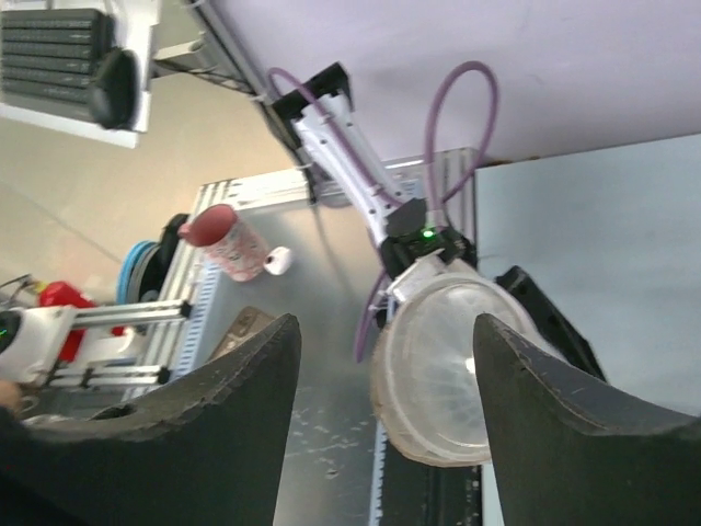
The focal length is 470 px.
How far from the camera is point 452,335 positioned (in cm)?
18.7

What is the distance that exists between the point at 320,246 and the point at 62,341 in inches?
20.64

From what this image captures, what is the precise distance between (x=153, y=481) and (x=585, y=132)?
84.0 centimetres

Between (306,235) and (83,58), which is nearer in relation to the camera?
(83,58)

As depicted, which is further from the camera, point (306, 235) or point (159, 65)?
point (306, 235)

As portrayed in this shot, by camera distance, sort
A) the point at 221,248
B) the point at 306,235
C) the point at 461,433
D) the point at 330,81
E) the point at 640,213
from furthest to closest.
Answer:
the point at 306,235 > the point at 221,248 > the point at 640,213 > the point at 330,81 > the point at 461,433

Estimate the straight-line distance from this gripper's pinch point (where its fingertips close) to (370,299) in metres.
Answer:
0.583

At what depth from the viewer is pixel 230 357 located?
105 millimetres

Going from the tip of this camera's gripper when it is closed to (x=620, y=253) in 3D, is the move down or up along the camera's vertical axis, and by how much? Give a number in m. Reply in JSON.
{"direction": "up", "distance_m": 0.031}

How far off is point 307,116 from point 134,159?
1.376 metres

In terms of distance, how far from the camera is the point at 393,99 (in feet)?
2.504

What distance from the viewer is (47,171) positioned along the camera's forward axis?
187.7 centimetres

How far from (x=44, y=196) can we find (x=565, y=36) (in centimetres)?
194.1

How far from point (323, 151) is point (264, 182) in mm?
497

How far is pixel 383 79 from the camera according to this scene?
733 millimetres

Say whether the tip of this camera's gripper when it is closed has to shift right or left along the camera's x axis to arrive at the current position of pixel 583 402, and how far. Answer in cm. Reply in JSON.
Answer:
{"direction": "right", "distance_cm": 2.7}

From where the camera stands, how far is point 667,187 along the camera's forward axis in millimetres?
637

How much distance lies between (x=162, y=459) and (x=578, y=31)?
2.393 ft

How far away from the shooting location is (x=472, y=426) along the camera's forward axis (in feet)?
0.594

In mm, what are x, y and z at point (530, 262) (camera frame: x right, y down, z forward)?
(261, -1, 663)

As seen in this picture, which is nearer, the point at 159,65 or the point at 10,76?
the point at 159,65

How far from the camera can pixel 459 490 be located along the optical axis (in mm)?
546

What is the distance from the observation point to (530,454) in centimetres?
8.4

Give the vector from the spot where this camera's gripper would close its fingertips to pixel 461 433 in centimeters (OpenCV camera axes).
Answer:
(3.2, 4.8, 3.1)

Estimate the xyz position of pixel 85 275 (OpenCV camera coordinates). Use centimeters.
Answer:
(-101.8, 4.9, 189.8)

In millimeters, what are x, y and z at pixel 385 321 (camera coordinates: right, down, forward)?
(53, 87, 704)

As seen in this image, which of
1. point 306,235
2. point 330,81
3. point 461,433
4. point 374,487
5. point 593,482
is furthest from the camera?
point 306,235
